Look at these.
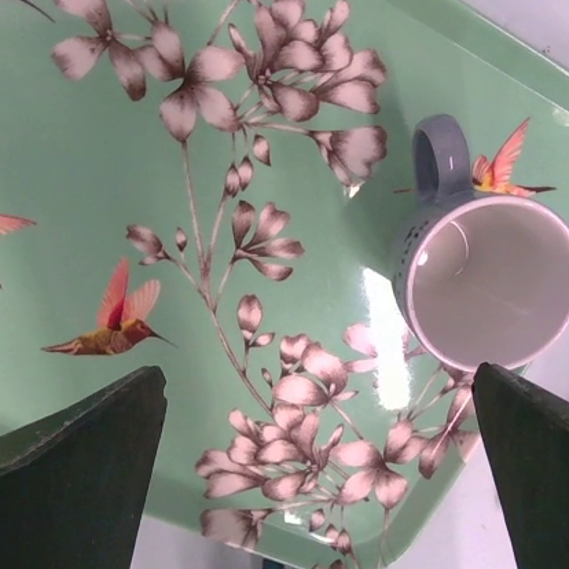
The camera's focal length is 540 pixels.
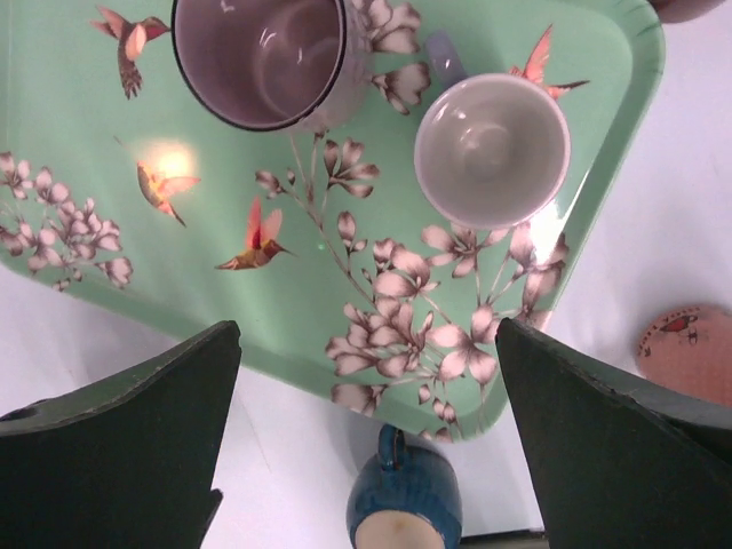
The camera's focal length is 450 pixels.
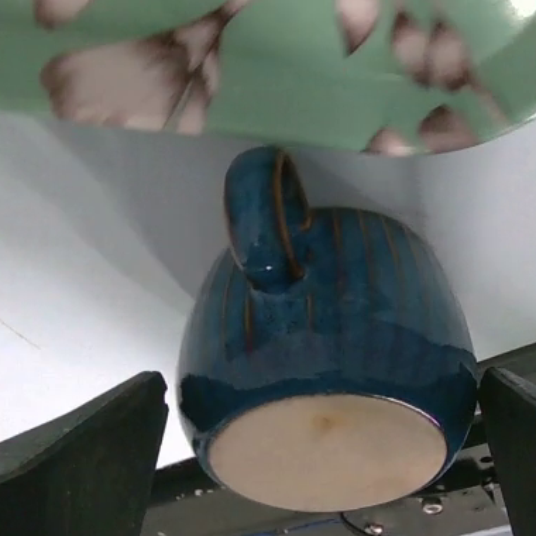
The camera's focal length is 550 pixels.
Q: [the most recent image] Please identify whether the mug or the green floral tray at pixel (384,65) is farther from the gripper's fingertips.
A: The green floral tray
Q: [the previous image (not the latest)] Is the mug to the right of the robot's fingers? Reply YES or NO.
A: YES
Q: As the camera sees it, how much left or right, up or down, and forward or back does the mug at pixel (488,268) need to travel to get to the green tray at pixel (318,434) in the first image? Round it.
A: Left 0.08 metres, down 0.09 metres, forward 0.05 metres
